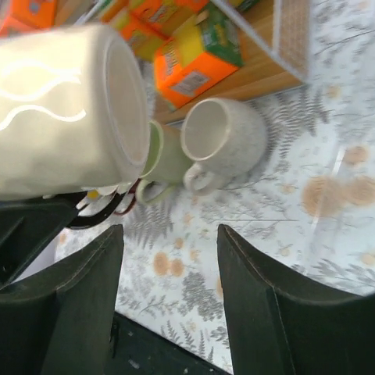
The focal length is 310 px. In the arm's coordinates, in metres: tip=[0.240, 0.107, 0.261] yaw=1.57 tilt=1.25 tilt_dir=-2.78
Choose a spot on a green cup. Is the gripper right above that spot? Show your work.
Green cup: pixel (170, 158)
Where the gripper would land: (350, 245)
Gap right in the picture ≈ -0.199 m
Gap up in the picture ≈ 0.128 m
Picture right, in the arm's axes = (cos(yaw), sin(yaw)) = (cos(1.57), sin(1.57)) = (0.001, 1.000)
Picture up, in the arm's axes = (-sin(yaw), cos(yaw)) = (-1.000, 0.001)
Move = gap right × picture right + gap up × picture up = -0.199 × (0.001, 1.000) + 0.128 × (-1.000, 0.001) = (-0.128, -0.199) m
Goal = tip + move = (0.240, 0.107) + (-0.128, -0.199) = (0.112, -0.092) m
Distance to move = √((-0.128)² + (-0.199)²) = 0.237 m
Lined up (within 0.02 m)? 0.237 ≥ 0.02, so no
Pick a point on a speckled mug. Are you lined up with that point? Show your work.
Speckled mug: pixel (226, 139)
Where the gripper would land: (350, 245)
Gap right in the picture ≈ -0.087 m
Gap up in the picture ≈ 0.118 m
Picture right, in the arm's axes = (cos(yaw), sin(yaw)) = (cos(1.57), sin(1.57)) = (0.001, 1.000)
Picture up, in the arm's axes = (-sin(yaw), cos(yaw)) = (-1.000, 0.001)
Move = gap right × picture right + gap up × picture up = -0.087 × (0.001, 1.000) + 0.118 × (-1.000, 0.001) = (-0.118, -0.087) m
Goal = tip + move = (0.240, 0.107) + (-0.118, -0.087) = (0.122, 0.020) m
Distance to move = √((-0.118)² + (-0.087)²) = 0.147 m
Lined up (within 0.02 m)? 0.147 ≥ 0.02, so no
